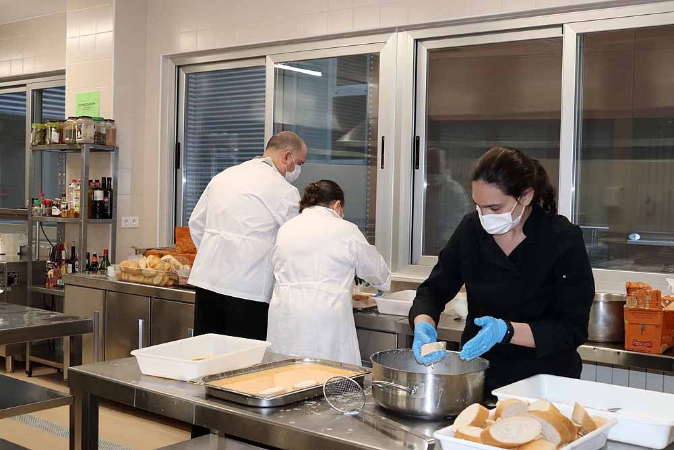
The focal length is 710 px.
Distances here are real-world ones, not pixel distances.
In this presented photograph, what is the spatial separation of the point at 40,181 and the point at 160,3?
6.95 feet

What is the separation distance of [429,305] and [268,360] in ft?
1.82

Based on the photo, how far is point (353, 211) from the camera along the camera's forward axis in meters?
4.52

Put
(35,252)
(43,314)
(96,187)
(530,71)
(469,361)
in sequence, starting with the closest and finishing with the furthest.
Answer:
(469,361), (43,314), (530,71), (96,187), (35,252)

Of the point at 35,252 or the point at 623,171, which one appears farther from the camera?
the point at 35,252

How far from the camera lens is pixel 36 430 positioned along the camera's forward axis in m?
4.16

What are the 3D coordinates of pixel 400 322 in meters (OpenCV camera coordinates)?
(0.31, 0.48, 3.46)

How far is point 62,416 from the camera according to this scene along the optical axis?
4.44 m

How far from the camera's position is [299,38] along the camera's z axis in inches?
180

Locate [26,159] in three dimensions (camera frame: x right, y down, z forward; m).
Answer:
(-2.81, -0.59, 6.41)

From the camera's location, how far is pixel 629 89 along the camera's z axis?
11.6 feet

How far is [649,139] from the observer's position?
3.50 m

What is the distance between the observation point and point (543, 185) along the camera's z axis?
85.4 inches

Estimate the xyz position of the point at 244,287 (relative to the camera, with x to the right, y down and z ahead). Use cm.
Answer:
(-45, 31, 349)

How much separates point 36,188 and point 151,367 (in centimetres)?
477

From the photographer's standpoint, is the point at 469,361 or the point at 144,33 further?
the point at 144,33

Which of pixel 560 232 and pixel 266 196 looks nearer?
pixel 560 232

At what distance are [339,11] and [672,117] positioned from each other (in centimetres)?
204

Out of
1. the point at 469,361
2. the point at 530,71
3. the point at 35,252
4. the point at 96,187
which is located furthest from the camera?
the point at 35,252

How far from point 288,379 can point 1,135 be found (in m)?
6.00

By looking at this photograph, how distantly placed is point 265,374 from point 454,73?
2.60m

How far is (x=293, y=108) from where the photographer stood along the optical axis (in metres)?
4.77

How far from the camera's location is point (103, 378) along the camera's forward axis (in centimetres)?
205
